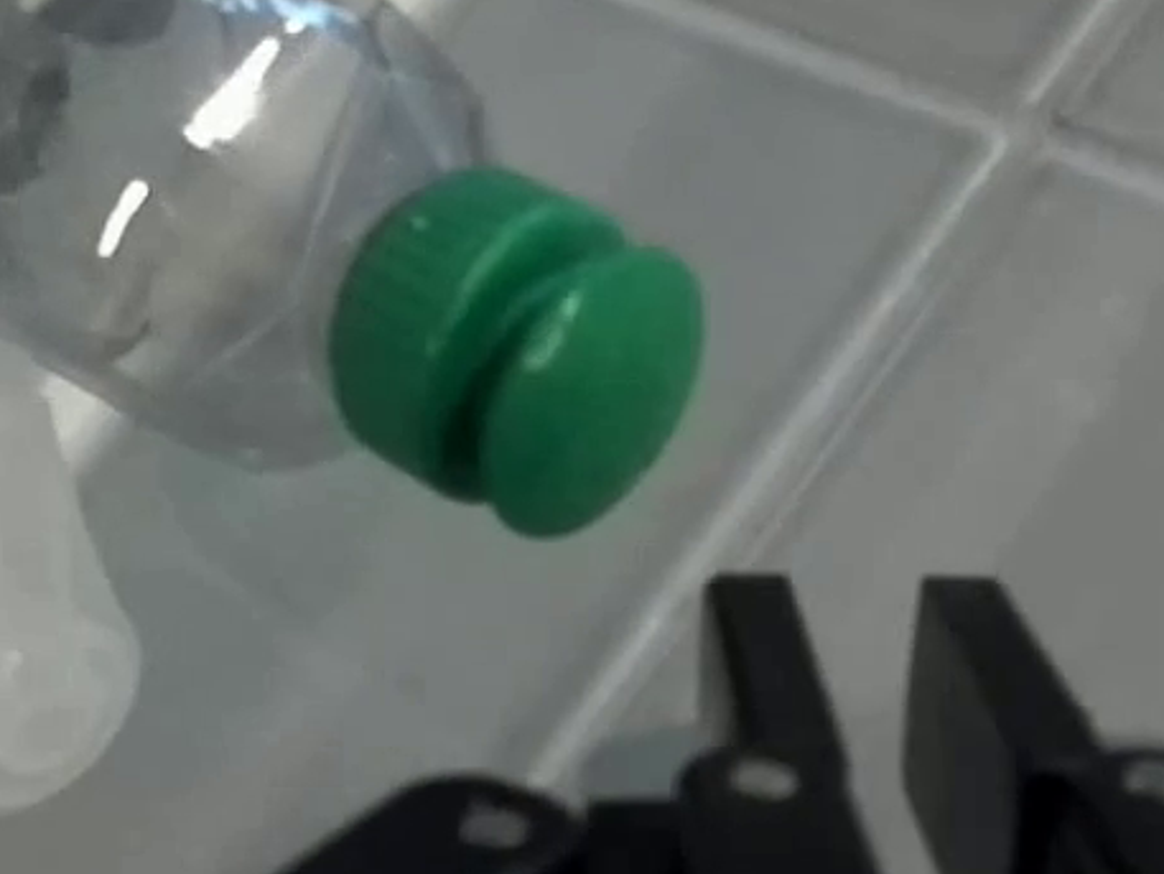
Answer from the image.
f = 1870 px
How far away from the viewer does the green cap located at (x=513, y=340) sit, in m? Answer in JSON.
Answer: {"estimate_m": 0.163}
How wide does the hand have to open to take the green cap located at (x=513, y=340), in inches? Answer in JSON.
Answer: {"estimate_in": 1.3}
